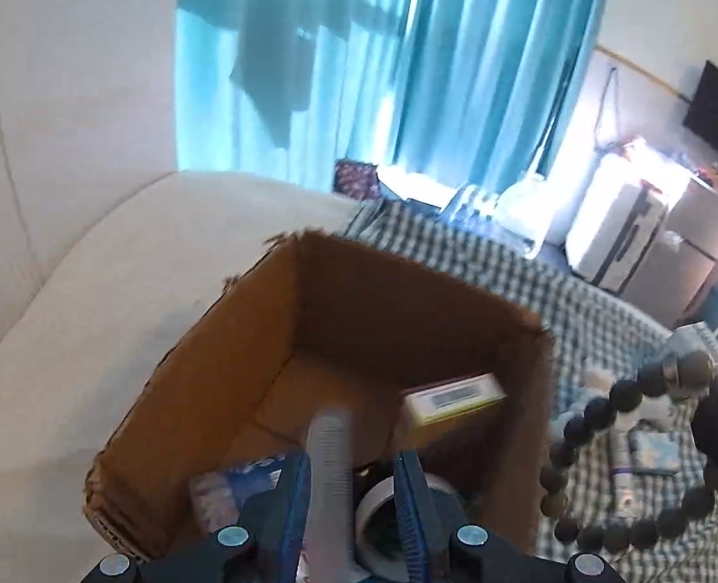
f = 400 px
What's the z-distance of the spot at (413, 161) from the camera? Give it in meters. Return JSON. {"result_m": 2.227}
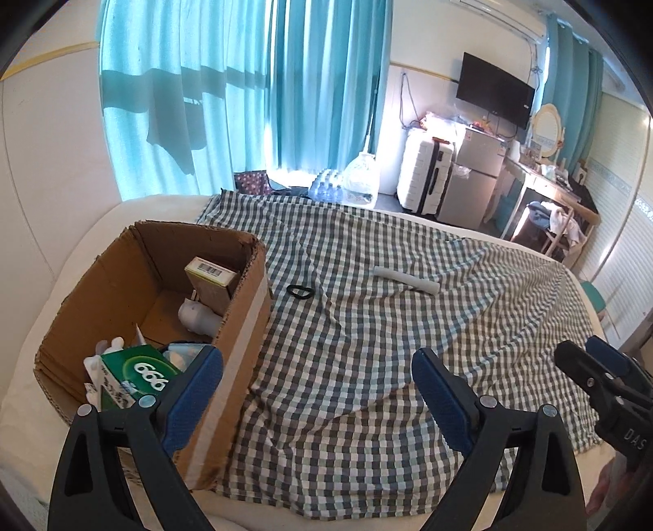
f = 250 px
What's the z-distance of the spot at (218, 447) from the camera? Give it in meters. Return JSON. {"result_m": 0.191}
